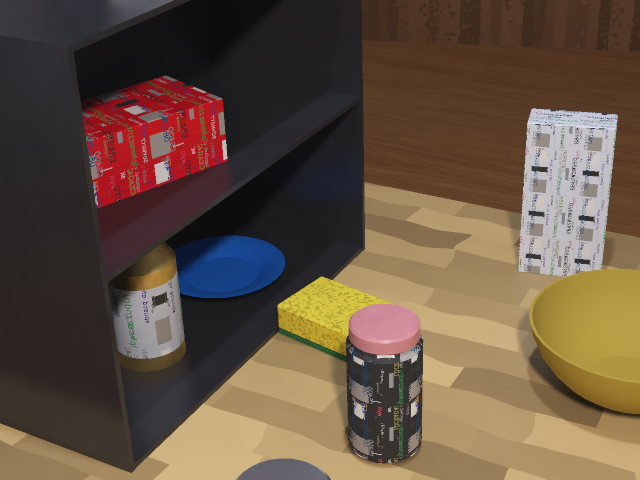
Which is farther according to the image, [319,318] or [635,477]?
[319,318]

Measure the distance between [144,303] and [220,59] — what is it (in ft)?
1.170

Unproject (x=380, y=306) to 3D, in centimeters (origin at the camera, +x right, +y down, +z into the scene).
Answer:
(5.1, 5.6, 89.0)

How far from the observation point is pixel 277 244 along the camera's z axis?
1251 mm

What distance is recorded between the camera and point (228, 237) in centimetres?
123.8

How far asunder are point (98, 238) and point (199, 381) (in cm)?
25.7

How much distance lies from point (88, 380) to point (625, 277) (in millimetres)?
529

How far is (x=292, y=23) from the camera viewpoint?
3.784 ft

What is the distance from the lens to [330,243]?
49.18 inches

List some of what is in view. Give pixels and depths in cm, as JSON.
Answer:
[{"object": "plate", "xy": [227, 266], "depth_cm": 120.0}, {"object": "bottle", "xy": [148, 312], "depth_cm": 100.0}]

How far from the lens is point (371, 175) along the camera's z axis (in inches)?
116.55

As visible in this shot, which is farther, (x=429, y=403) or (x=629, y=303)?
(x=629, y=303)

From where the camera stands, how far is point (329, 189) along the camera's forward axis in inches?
48.29

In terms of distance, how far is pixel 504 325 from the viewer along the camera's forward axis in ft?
3.580

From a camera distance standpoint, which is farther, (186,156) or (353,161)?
(353,161)

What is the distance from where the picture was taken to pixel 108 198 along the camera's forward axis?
93.0cm

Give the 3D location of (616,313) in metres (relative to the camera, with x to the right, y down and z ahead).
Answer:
(0.294, 0.073, 1.048)

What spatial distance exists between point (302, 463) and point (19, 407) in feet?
0.895
